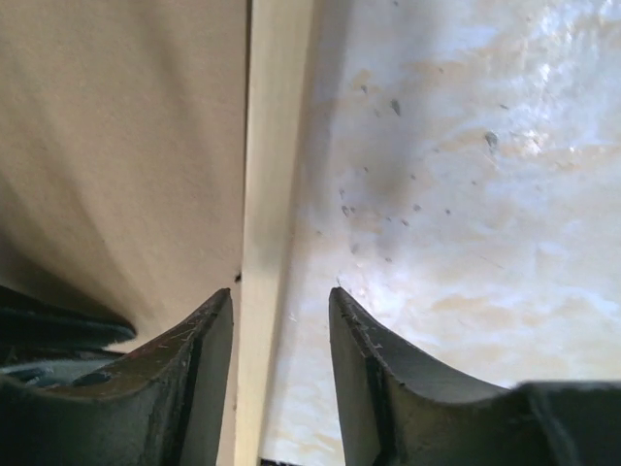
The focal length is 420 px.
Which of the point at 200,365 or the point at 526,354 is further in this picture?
the point at 526,354

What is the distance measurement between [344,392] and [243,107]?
0.088 meters

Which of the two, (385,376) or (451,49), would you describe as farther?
(451,49)

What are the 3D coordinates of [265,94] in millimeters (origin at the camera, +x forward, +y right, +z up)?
(125, -14, 41)

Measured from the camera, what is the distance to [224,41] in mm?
120

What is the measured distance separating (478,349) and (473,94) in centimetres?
11.3

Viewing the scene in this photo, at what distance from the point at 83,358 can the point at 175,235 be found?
0.078 meters

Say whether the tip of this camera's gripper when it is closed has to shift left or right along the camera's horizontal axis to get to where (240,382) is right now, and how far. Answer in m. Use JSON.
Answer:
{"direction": "left", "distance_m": 0.026}

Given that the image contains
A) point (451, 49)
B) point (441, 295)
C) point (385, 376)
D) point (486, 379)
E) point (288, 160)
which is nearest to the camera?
point (385, 376)

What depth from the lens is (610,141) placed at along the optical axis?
0.390ft

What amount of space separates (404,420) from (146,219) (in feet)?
0.472

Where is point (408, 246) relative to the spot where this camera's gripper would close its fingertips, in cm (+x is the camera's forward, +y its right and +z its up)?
(0.7, 4.6, 1.7)

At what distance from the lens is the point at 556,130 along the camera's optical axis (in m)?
0.120

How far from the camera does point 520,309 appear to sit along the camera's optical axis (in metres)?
0.163

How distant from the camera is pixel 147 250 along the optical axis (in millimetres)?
180

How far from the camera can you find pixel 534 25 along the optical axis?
0.105m

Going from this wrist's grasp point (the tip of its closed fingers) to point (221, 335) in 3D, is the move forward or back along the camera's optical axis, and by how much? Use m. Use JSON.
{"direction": "back", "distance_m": 0.033}

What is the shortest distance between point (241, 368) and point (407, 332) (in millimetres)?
84

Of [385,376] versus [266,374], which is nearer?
[385,376]

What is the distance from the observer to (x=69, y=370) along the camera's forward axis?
0.605 ft

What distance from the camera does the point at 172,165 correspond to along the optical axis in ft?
0.488

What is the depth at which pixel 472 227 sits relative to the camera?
0.146m

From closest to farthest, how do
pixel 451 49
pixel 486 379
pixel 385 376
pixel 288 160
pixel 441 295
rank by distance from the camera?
pixel 385 376, pixel 451 49, pixel 288 160, pixel 441 295, pixel 486 379

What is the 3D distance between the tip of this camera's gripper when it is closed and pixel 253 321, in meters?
0.044

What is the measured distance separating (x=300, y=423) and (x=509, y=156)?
20.2 centimetres

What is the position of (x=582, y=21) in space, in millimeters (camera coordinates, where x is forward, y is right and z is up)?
(103, 65, 51)

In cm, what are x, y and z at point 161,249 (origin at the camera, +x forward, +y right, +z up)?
(17.7, -6.4, -0.7)
